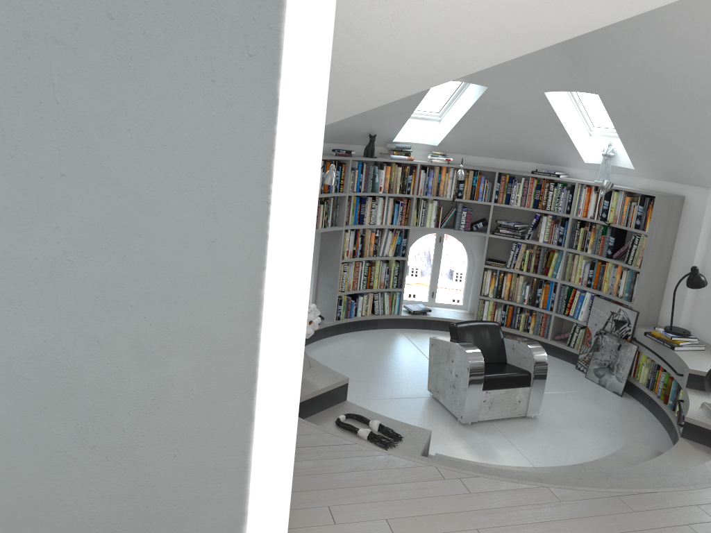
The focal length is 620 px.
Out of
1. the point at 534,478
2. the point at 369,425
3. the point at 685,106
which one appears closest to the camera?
the point at 534,478

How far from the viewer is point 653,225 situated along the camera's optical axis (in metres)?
6.12

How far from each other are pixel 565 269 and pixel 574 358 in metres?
1.01

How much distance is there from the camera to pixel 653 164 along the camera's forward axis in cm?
624

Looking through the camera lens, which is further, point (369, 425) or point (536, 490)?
point (369, 425)

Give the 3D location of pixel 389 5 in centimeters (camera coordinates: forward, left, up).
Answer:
(275, -15, 108)

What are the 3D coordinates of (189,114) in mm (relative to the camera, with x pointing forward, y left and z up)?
(1931, 520, 418)

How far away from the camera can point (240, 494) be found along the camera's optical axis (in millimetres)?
2288

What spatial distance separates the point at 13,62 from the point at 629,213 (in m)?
6.00

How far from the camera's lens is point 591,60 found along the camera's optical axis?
17.2 feet

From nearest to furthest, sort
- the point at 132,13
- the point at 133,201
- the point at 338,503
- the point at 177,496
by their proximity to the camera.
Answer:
the point at 132,13
the point at 133,201
the point at 177,496
the point at 338,503

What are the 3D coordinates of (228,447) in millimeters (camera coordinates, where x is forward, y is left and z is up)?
(2232, 459, -725)

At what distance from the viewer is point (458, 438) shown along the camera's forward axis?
506 cm

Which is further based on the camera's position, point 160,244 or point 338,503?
point 338,503

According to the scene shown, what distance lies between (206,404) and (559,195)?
5710mm

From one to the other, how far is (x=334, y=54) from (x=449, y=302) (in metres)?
20.4

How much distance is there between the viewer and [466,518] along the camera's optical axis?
2.92 m

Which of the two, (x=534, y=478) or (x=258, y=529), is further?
(x=534, y=478)

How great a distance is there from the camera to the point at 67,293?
1.95 meters

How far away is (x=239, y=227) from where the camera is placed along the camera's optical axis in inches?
81.0

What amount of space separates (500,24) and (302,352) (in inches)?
72.0

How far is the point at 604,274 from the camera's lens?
6723 millimetres

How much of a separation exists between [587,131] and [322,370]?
4300mm
